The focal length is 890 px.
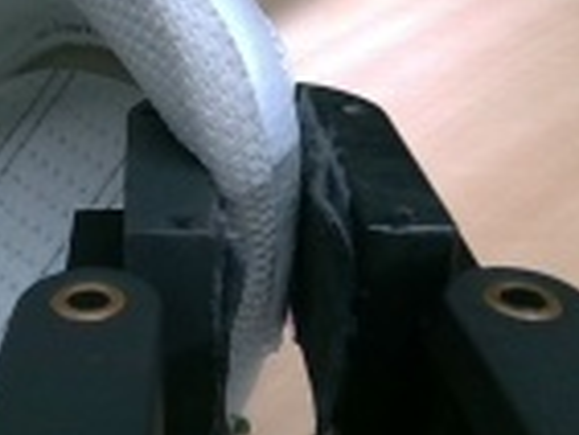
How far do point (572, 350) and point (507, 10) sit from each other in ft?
0.640

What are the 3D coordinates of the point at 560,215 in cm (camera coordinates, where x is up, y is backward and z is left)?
(0.1, -23.4, -6.6)

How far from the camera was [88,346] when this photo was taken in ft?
0.219

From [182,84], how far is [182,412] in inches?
1.29

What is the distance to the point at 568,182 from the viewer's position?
23.8cm

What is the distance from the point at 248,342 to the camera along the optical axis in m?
0.097

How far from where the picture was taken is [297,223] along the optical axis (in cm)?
9.8

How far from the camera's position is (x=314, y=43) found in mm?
235

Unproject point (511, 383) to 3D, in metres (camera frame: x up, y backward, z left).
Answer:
(-0.012, -0.067, -0.015)

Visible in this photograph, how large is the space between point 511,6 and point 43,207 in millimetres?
151

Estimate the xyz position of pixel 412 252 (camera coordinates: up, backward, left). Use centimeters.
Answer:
(-0.3, -7.9, -1.0)

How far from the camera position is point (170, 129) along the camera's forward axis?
0.314 feet

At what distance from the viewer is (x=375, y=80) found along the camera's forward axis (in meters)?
0.235

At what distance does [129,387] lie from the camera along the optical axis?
0.208ft

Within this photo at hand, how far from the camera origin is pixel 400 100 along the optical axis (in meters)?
0.235

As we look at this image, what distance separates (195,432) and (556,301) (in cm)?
3.3

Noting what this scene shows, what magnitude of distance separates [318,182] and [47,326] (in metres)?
0.035
